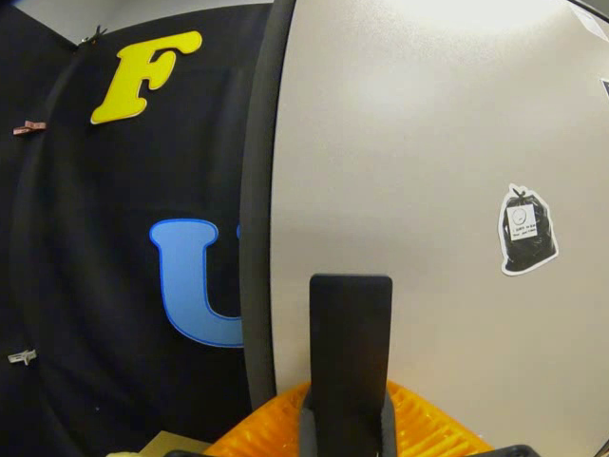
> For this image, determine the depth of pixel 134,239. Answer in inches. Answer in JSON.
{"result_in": 23.4}
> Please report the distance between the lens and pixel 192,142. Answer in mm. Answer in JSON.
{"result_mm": 605}
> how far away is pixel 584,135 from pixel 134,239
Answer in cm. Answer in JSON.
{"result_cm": 72.4}
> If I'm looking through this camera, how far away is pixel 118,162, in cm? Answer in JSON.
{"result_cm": 60.3}
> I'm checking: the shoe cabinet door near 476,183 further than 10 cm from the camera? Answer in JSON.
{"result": true}
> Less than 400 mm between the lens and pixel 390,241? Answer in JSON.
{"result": true}
